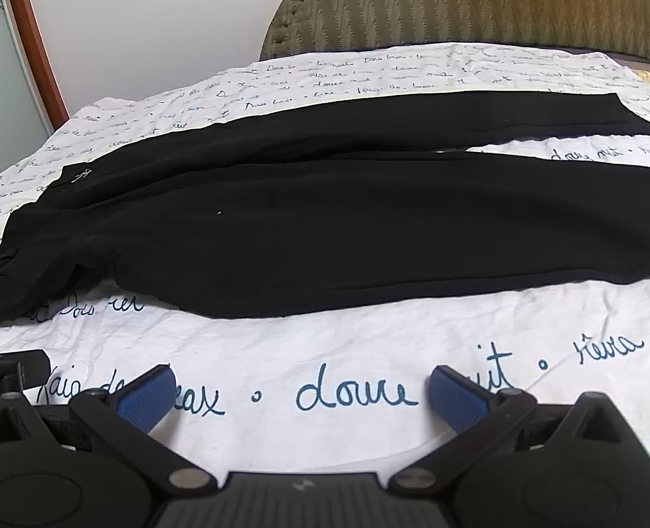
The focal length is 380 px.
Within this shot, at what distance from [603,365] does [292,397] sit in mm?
134

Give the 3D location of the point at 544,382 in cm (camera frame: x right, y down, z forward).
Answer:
(8.8, 4.6, 13.1)

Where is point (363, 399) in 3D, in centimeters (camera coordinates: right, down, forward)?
(1.5, 5.1, 13.8)

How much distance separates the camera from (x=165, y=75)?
105.2cm

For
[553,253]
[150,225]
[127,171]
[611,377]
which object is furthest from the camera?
[127,171]

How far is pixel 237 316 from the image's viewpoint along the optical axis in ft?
0.57

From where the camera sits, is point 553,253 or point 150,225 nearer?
point 553,253

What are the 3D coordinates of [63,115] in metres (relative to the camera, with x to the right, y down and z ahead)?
(-0.933, -0.554, 1.084)

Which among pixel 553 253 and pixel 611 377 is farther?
pixel 553 253

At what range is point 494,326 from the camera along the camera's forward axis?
0.506ft

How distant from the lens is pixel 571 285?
16.4 centimetres

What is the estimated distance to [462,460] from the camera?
0.204ft

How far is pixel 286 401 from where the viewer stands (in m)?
0.14

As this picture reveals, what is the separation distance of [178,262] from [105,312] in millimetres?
53

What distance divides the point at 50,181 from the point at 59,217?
9.34 inches

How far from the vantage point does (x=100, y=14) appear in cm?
90.2

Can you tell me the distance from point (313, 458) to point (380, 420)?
0.03 metres

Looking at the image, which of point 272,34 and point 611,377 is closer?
point 611,377

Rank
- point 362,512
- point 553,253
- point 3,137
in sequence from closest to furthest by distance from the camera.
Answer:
point 362,512 < point 553,253 < point 3,137

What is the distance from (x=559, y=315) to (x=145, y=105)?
0.82m

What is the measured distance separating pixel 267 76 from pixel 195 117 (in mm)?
207

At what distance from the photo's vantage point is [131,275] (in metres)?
0.19

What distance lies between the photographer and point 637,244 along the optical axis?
0.17 meters
